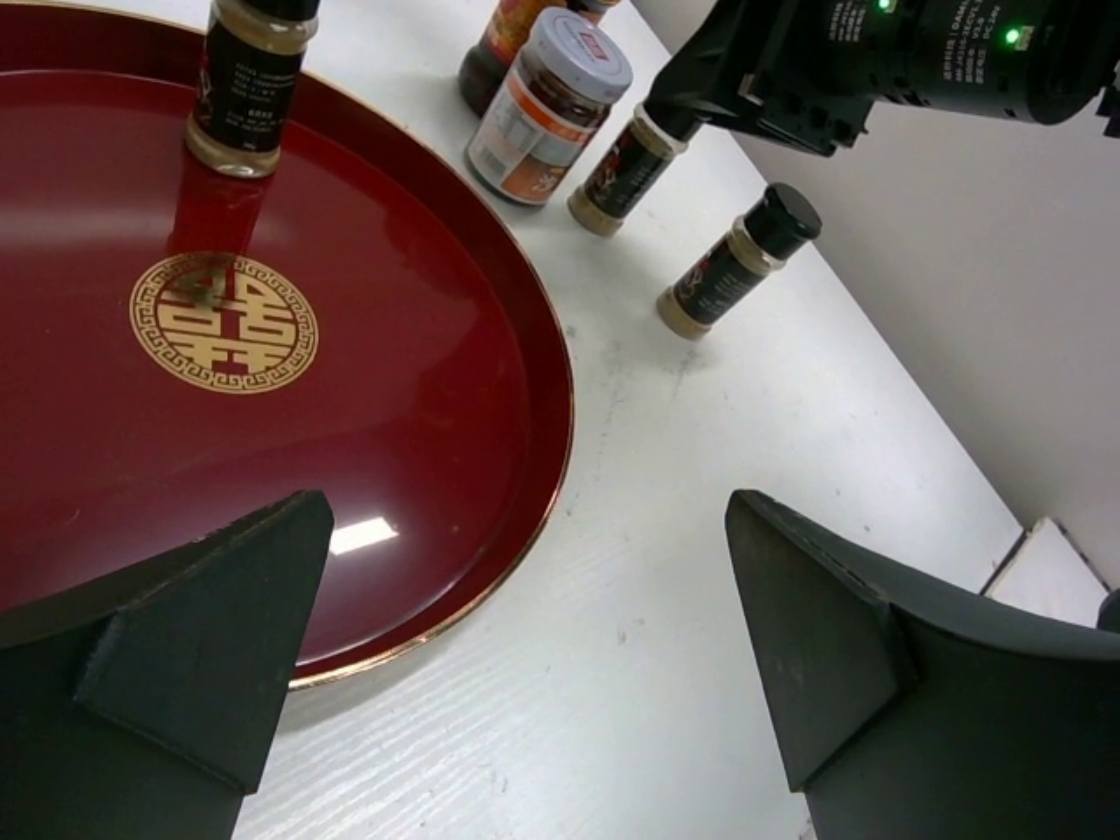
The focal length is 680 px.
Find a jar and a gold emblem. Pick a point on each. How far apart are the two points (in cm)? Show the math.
Jar: pixel (566, 79), depth ≈ 35.6 cm
Gold emblem: pixel (219, 319), depth ≈ 27.1 cm
Difference in the image plane ≈ 19.8 cm
Depth difference = 35.6 - 27.1 = 8.5 cm
Straight-line distance = sqrt(difference in the image plane^2 + depth difference^2) = sqrt(19.8^2 + 8.5^2) = 21.5 cm
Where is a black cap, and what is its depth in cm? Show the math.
Location: (783, 219)
Opposite edges: (758, 245), (805, 198)
Size in the image = sqrt((805 - 758)^2 + (245 - 198)^2) = 66 px
Physical size ≈ 3.9 cm
Depth = focal length * physical size / size in the image = 680 * 3.9 / 66 = 40.2 cm
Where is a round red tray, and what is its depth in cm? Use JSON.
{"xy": [371, 359], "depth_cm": 30.1}
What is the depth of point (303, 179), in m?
0.334
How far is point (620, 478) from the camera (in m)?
0.351
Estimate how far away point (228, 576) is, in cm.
10.5
